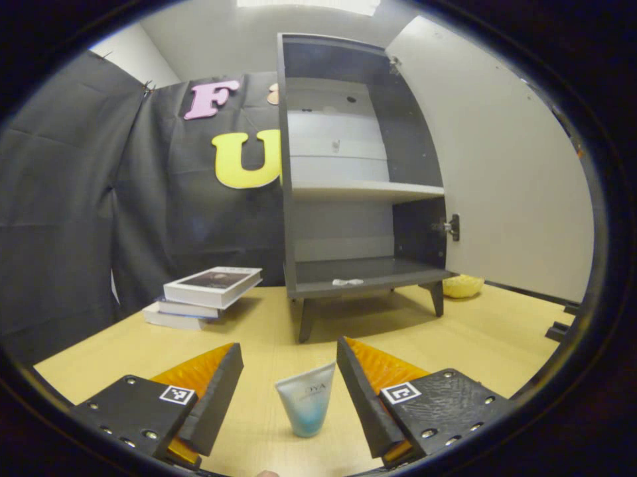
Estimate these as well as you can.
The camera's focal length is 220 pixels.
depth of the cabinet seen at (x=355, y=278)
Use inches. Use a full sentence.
From the viewpoint of this photo, the cabinet seen at (x=355, y=278) is 17.2 in away.

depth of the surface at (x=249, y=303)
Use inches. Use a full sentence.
From the viewpoint of this photo, the surface at (x=249, y=303) is 25.6 in away.

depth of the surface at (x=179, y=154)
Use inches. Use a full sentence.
From the viewpoint of this photo, the surface at (x=179, y=154) is 30.9 in away.

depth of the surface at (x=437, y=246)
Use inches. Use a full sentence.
From the viewpoint of this photo, the surface at (x=437, y=246) is 19.1 in away.

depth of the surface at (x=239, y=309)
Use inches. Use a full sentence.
From the viewpoint of this photo, the surface at (x=239, y=309) is 22.9 in away.

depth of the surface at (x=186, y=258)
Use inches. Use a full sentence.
From the viewpoint of this photo, the surface at (x=186, y=258) is 31.5 in away.

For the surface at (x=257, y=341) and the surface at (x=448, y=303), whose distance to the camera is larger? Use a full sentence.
Out of the surface at (x=257, y=341) and the surface at (x=448, y=303), the one further from the camera is the surface at (x=448, y=303).

